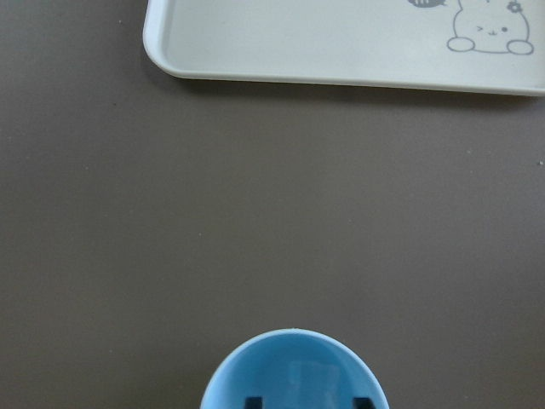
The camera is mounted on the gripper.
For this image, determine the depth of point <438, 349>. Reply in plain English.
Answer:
It's about 236 millimetres away.
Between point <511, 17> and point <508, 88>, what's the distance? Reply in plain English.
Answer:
I'd say 64 millimetres.
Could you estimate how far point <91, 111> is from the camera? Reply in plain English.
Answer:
285 millimetres from the camera.
